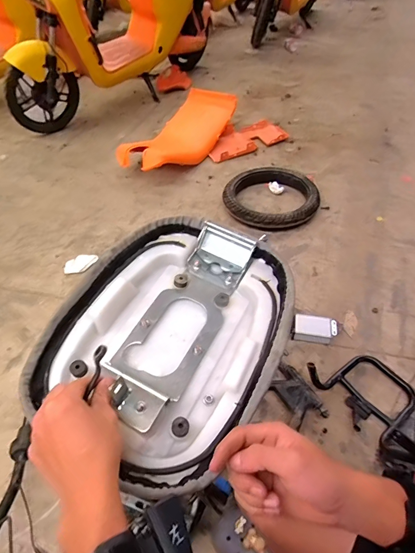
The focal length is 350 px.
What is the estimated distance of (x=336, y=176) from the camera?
1.49 metres

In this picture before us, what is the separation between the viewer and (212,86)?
7.884 ft

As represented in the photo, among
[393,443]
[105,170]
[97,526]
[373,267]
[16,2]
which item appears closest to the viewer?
[97,526]

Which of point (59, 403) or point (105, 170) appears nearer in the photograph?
point (59, 403)

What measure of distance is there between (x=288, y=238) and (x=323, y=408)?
2.055 feet

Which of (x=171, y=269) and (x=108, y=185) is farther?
(x=108, y=185)

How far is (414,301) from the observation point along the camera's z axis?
1064 mm

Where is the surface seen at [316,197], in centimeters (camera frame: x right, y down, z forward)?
(40.9, -29.7, 133.7)

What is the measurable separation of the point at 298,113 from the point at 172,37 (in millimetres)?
875

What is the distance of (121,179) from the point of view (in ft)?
5.10

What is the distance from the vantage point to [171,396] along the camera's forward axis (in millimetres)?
419

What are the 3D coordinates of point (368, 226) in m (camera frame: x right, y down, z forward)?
(0.597, -0.185, 1.314)

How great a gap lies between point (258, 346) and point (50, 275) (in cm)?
97.3

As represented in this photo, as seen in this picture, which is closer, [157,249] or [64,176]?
[157,249]

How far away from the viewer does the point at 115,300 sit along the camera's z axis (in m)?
0.48

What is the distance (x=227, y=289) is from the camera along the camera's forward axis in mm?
511

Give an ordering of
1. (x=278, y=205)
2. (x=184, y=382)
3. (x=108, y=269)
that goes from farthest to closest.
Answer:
(x=278, y=205) → (x=108, y=269) → (x=184, y=382)

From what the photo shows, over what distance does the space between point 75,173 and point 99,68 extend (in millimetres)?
600

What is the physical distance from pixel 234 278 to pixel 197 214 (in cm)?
91.9

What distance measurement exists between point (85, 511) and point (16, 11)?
8.299 ft

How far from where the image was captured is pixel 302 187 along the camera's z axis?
1.44m

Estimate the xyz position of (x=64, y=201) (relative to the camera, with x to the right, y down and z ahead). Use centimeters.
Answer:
(-60.5, -31.8, 149.0)

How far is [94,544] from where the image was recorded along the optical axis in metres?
0.25
